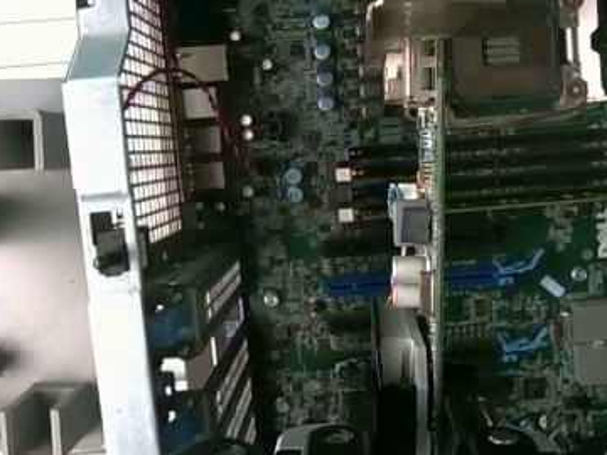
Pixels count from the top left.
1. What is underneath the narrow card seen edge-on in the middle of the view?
a green motherboard
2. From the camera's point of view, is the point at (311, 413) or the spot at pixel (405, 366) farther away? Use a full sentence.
Between the spot at pixel (405, 366) and the point at (311, 413), the more distant from the lens is the point at (311, 413).
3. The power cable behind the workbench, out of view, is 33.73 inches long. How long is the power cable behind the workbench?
33.73 inches
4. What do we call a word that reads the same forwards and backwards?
A word that reads the same in both directions is called a palindrome.
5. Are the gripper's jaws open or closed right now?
closed on a card
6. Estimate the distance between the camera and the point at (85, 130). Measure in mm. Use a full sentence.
Relative to the camera, the point at (85, 130) sits at a depth of 203 mm.
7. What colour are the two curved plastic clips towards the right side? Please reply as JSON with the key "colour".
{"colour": "blue"}
